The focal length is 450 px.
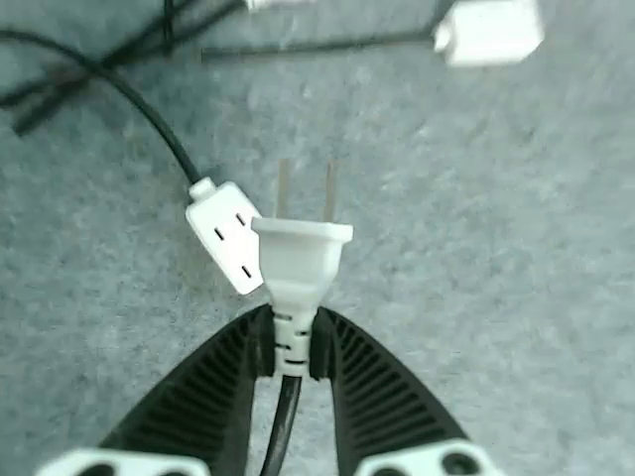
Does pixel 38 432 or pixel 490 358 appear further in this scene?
pixel 490 358

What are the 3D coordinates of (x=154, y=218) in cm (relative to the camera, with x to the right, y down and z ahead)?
(-8.5, -1.0, 21.7)

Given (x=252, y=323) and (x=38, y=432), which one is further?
(x=38, y=432)

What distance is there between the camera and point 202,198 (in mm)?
204

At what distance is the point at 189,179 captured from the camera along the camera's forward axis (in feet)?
0.72

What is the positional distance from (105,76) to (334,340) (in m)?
0.17

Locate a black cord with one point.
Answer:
(164, 132)

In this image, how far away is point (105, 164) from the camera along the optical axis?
21.4cm

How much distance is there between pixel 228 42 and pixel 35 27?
3.55 inches

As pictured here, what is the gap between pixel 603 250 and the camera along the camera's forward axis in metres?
0.26

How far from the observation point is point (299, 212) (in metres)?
0.23

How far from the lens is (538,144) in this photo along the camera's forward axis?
0.26 metres

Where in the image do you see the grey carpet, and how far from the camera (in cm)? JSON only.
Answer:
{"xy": [476, 198], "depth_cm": 24.8}

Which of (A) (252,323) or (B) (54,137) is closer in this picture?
(A) (252,323)

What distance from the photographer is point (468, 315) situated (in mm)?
243

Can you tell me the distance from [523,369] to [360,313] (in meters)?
0.10

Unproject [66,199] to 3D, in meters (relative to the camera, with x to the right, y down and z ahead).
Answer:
(-0.123, -0.018, 0.211)

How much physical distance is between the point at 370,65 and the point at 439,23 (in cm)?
4.8

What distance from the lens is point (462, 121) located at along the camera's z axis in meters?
0.25
